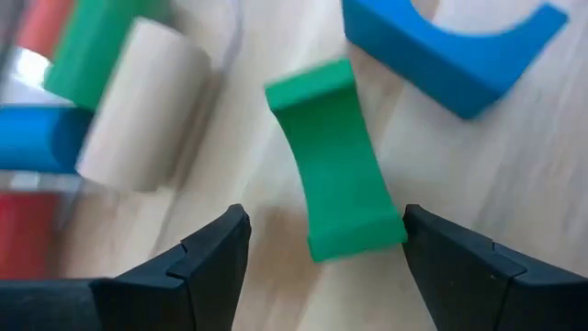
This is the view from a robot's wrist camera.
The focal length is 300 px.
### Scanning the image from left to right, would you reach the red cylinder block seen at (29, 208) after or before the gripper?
Before.

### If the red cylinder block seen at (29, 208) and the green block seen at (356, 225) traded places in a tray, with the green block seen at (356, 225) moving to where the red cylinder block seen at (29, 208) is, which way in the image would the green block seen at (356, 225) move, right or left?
Left.

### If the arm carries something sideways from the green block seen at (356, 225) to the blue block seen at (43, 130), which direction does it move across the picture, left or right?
Left.

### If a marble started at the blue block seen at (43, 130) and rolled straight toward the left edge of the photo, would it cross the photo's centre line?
No.

